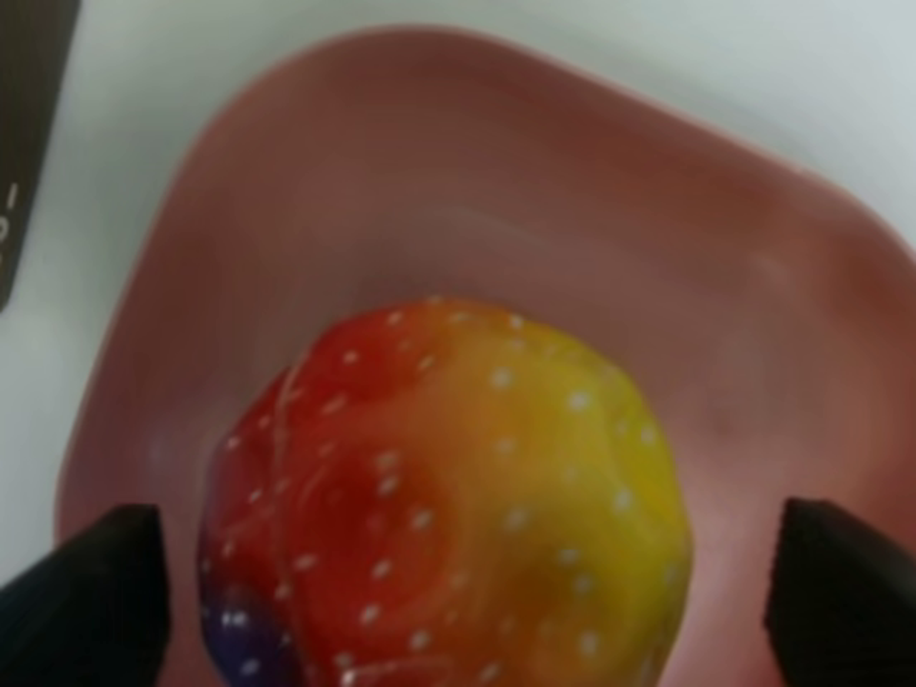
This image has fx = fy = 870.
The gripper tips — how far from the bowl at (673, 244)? Around 5.7 cm.
